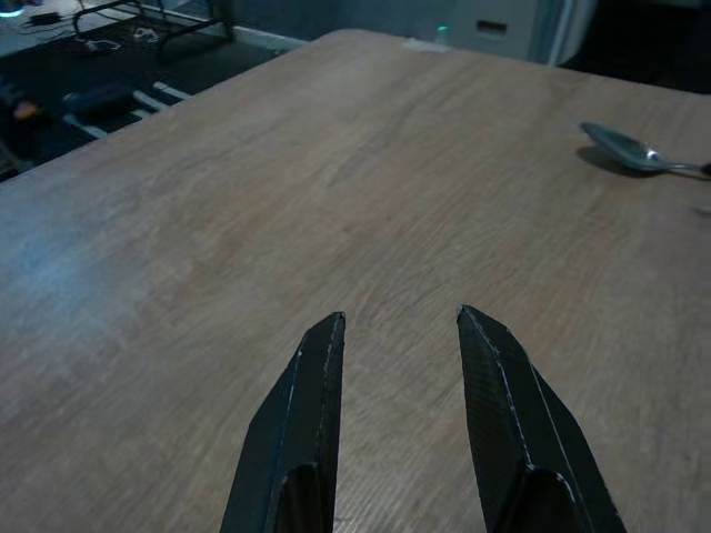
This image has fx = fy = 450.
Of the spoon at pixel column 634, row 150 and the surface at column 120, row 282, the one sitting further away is the spoon at pixel column 634, row 150.
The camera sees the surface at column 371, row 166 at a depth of 32.2cm.
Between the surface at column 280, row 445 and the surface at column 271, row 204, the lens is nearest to the surface at column 280, row 445.
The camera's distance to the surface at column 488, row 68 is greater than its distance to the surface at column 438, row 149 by 11.7cm.
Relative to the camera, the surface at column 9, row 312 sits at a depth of 22.7cm.
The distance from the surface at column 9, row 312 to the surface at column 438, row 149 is 28.4cm.
